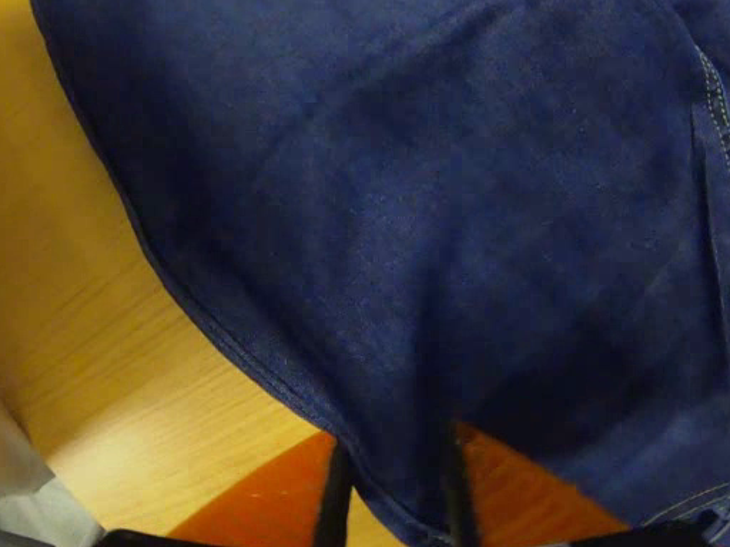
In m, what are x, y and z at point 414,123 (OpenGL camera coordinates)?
(0.015, 0.053, -0.134)

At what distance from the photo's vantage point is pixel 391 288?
135 millimetres

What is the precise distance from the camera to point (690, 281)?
13.1 centimetres

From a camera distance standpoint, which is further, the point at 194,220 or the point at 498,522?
the point at 194,220

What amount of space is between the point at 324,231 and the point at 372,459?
8.1 centimetres

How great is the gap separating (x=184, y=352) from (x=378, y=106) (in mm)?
112

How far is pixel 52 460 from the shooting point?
152mm

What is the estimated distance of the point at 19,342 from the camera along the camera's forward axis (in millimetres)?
149

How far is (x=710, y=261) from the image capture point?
130mm

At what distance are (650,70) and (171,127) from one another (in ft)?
0.573

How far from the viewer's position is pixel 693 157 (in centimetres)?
13.1

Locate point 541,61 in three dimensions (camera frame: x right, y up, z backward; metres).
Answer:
(0.059, 0.081, -0.131)

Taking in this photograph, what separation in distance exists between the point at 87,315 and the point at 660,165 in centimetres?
21.5

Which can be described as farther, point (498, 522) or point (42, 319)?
point (42, 319)

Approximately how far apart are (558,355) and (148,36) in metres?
0.193

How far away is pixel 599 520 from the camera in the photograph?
7.4 cm

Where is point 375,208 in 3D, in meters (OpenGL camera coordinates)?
(0.003, 0.022, -0.134)

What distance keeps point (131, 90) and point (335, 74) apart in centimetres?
7.6

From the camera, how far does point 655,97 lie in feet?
0.427

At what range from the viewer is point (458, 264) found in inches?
5.29
